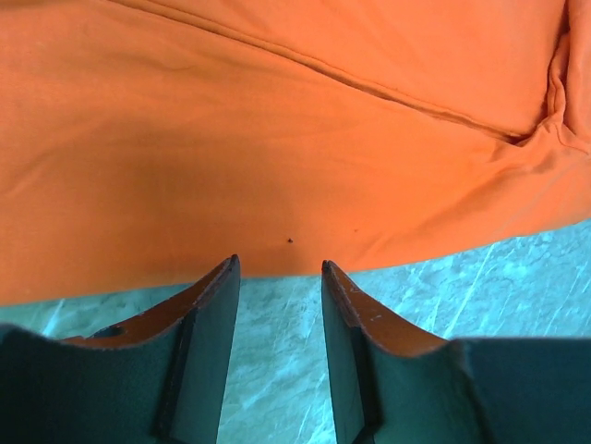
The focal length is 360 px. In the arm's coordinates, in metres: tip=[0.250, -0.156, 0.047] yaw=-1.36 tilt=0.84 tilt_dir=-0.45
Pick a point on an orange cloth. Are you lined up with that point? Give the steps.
Orange cloth: at (179, 134)
Spot straight below the gripper: (244, 246)
Gap right in the picture ≈ -0.029 m
Gap up in the picture ≈ 0.052 m
Picture right, in the arm's axes = (cos(yaw), sin(yaw)) = (cos(-1.36), sin(-1.36)) = (0.209, -0.978)
Picture up, in the arm's axes = (-sin(yaw), cos(yaw)) = (0.978, 0.209)
Move = gap right * picture right + gap up * picture up = -0.029 * (0.209, -0.978) + 0.052 * (0.978, 0.209) = (0.045, 0.039) m
Target = tip + move = (0.250, -0.156) + (0.045, 0.039) = (0.295, -0.117) m
Distance to move = sqrt(0.045^2 + 0.039^2) = 0.060 m
Lined up (within 0.02 m)? 0.060 >= 0.02, so no
